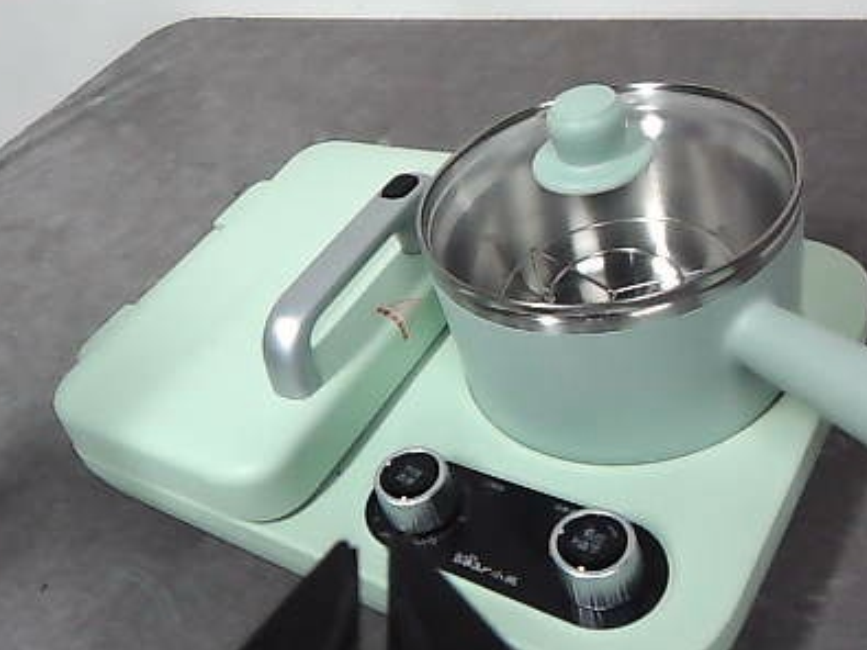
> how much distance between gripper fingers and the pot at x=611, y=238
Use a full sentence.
The straight-line distance between the gripper tips and the pot at x=611, y=238 is 343 millimeters.
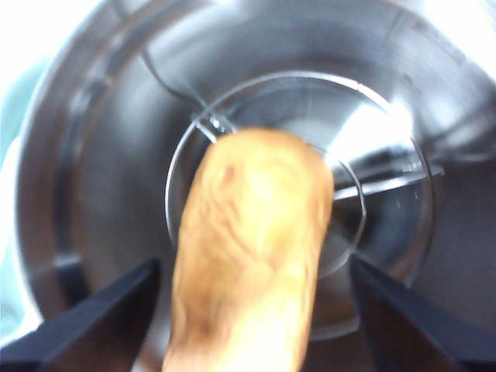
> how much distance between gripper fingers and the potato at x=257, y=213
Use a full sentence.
The straight-line distance between the gripper tips and the potato at x=257, y=213 is 35 millimeters.
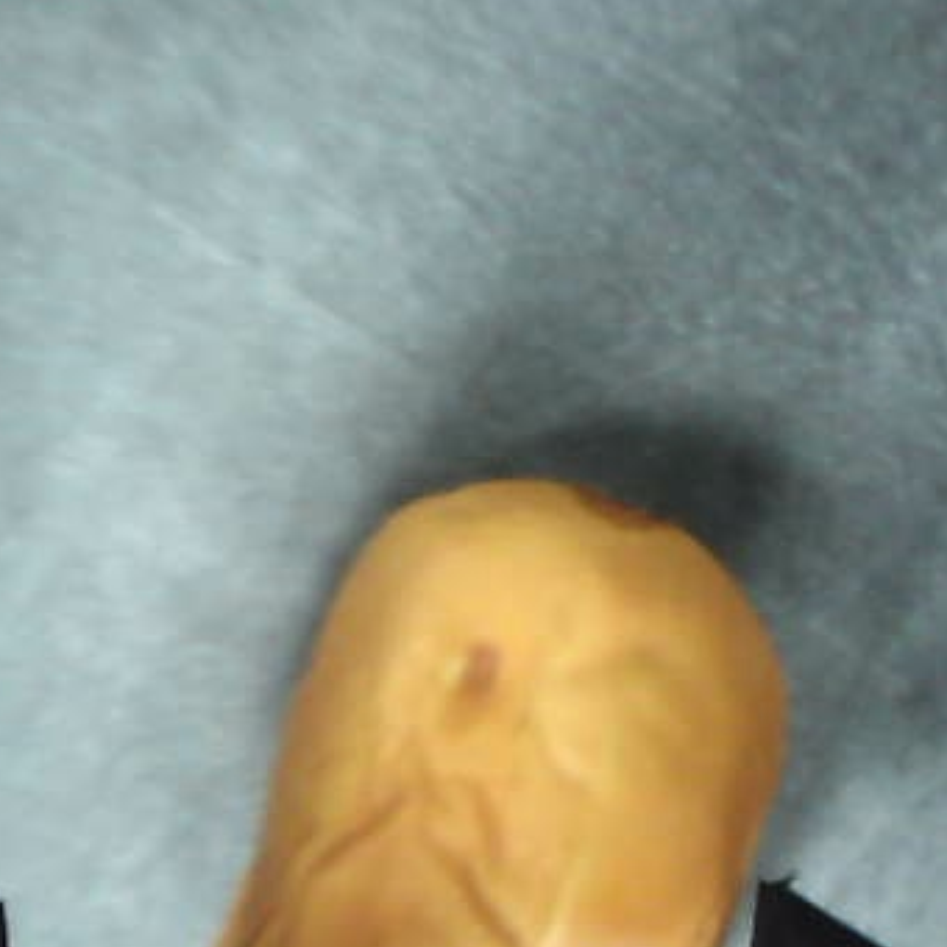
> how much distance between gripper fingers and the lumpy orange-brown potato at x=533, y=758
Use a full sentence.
The straight-line distance between the gripper tips and the lumpy orange-brown potato at x=533, y=758 is 26 millimeters.
